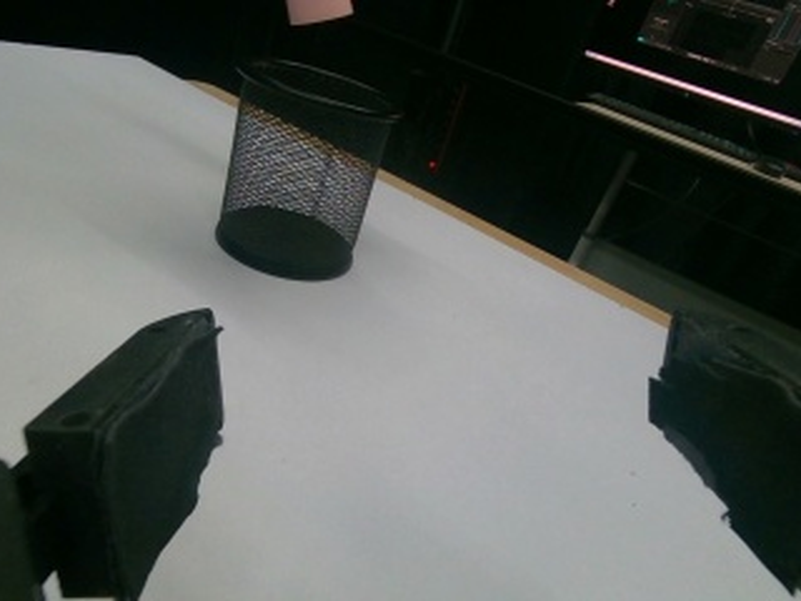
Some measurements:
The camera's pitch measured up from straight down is 63°.
